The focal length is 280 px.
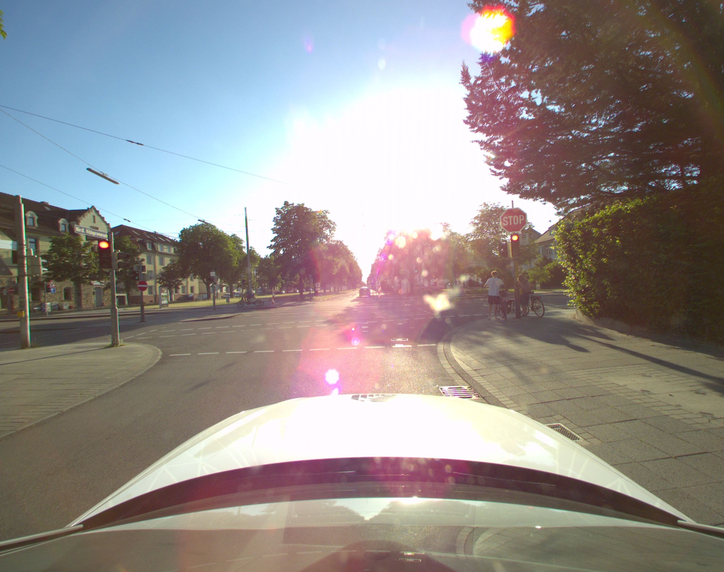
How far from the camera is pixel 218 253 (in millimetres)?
57438

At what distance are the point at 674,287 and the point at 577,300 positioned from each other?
10.2 ft

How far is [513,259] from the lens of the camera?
1267 inches

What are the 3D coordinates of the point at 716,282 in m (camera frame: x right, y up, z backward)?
(5.94, 0.05, -4.50)

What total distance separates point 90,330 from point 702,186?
2098 centimetres

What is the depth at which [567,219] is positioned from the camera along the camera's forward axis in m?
9.00

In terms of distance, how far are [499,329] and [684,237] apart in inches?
171

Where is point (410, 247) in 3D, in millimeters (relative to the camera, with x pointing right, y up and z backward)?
(6455, 4978, -36699)

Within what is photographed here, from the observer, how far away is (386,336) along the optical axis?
845cm

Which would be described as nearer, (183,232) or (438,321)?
(438,321)

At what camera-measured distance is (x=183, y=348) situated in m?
7.96

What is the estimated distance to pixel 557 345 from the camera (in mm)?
5758

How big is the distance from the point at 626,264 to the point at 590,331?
71.3 inches

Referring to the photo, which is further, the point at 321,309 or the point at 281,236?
the point at 281,236

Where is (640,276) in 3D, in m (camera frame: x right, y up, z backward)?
(5.88, 0.19, -5.70)

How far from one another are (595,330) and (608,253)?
1891mm

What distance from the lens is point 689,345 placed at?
4894 millimetres

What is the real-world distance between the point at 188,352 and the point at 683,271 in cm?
1085

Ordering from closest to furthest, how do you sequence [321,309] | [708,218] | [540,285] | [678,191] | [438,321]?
1. [708,218]
2. [678,191]
3. [438,321]
4. [321,309]
5. [540,285]

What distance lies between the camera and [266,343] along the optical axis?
8.22 m

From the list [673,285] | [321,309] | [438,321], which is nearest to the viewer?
[673,285]

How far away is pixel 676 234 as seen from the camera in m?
4.83
